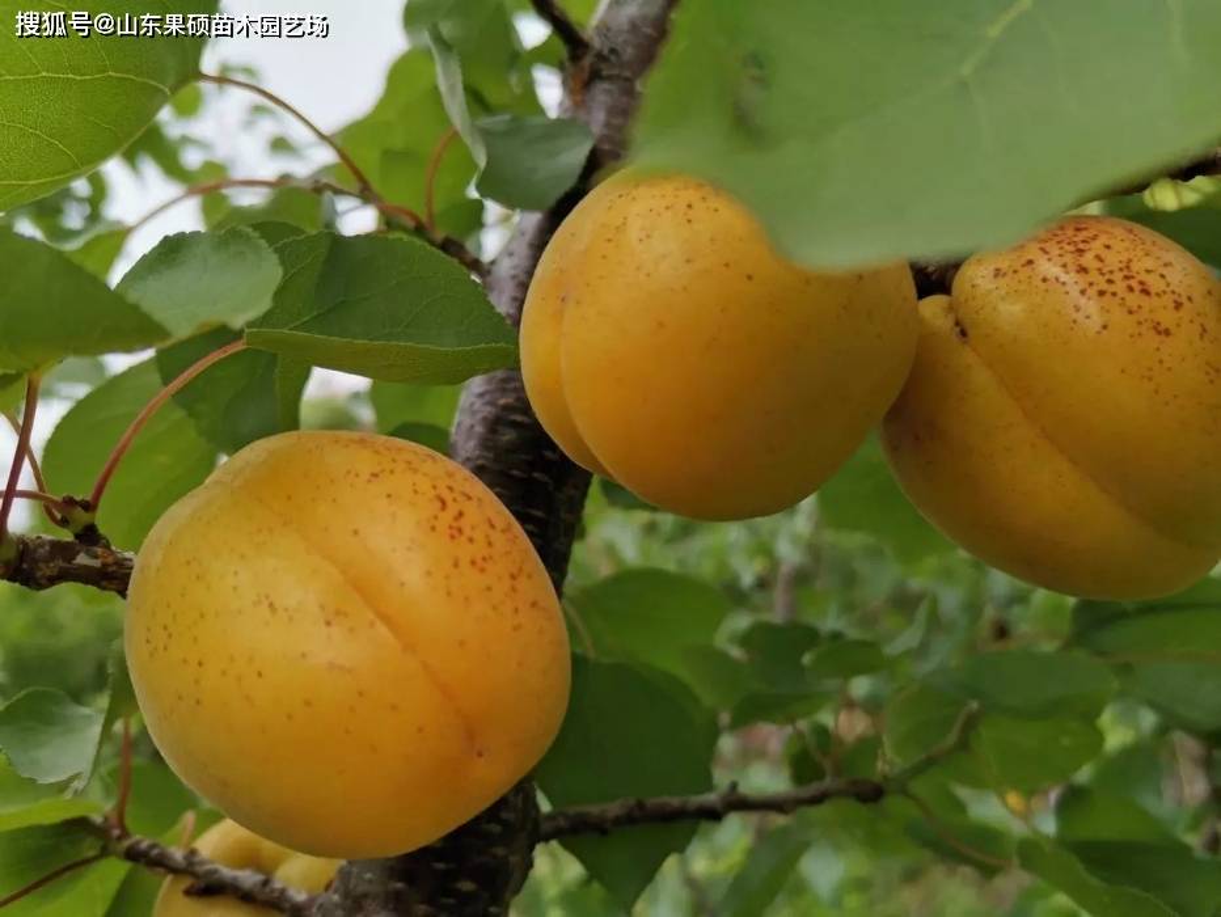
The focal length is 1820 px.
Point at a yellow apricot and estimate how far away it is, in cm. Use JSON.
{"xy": [346, 643], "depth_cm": 21.3}
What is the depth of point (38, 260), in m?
0.195
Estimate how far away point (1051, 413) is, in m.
0.235
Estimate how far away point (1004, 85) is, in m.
0.169
